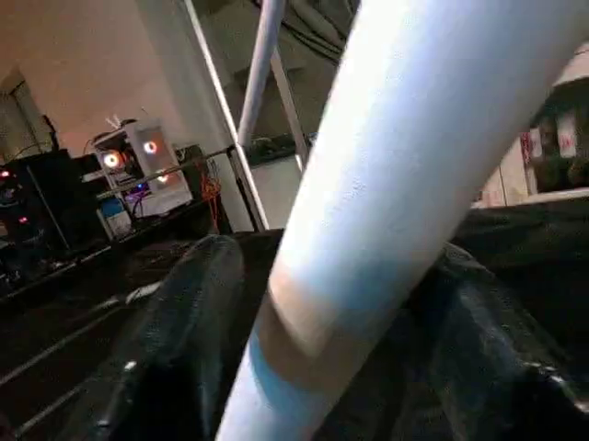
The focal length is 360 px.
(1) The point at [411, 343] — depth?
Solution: 0.327 m
